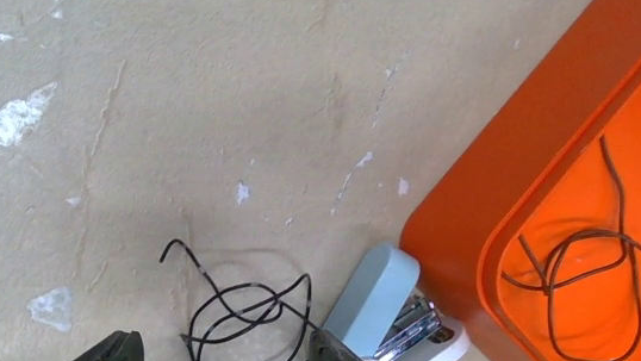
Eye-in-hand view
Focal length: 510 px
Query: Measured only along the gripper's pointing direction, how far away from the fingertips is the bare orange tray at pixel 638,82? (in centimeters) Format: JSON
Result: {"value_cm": 8.0}
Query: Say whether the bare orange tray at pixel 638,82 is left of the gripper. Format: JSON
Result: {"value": false}
